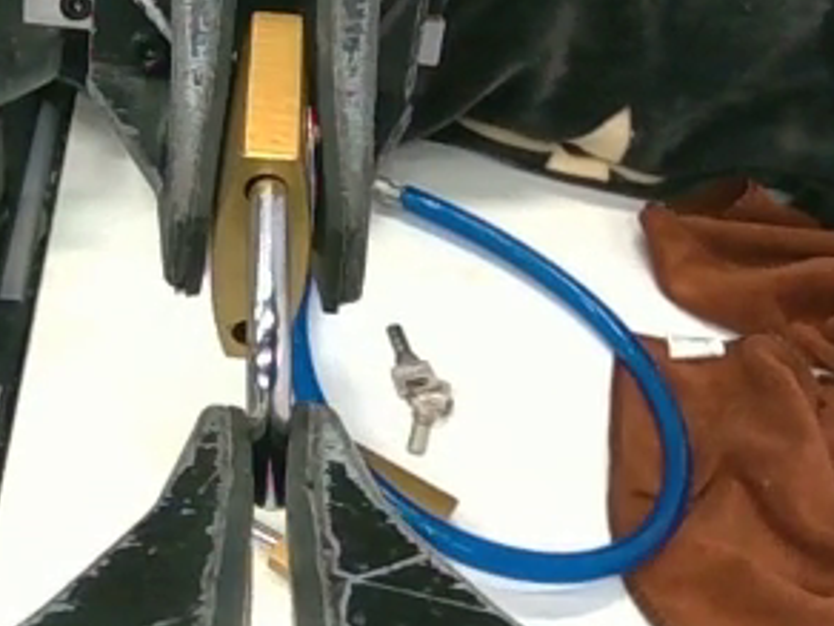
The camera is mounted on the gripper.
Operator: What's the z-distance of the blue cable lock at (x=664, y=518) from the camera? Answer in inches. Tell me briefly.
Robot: I'd say 19.6 inches.
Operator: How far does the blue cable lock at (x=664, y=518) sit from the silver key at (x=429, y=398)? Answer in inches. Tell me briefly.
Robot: Around 4.3 inches, point to point.
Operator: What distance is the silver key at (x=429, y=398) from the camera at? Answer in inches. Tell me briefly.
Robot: Estimated at 21.2 inches.
